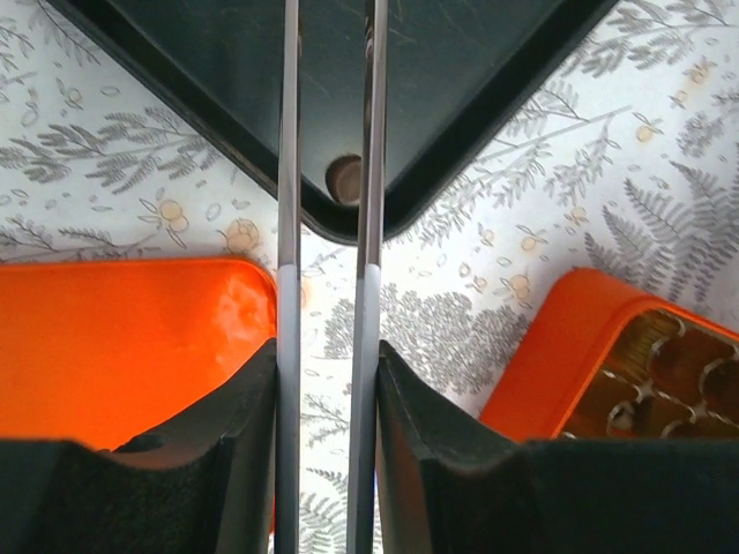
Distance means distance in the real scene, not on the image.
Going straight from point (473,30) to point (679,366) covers 23 cm.
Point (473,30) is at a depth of 25 cm.
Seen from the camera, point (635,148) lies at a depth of 30 cm.
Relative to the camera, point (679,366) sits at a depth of 32 cm.
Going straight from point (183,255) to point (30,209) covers 8 cm.
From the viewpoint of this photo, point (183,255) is 26 cm away.
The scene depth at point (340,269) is 28 cm.
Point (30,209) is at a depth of 23 cm.
